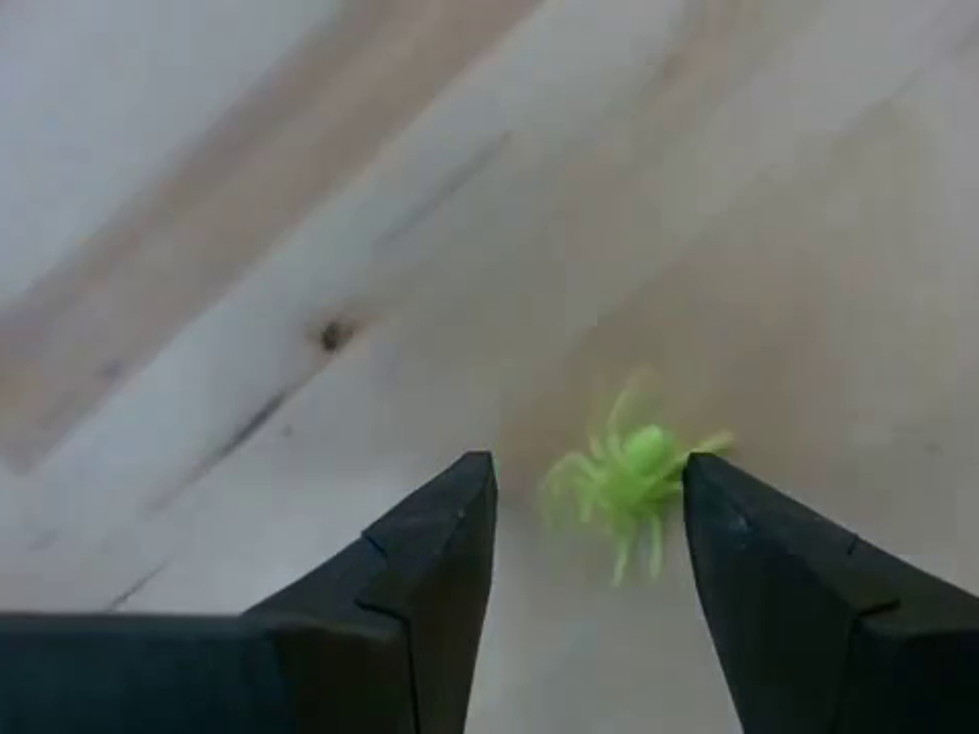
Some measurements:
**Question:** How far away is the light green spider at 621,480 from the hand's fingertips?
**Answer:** 5 mm

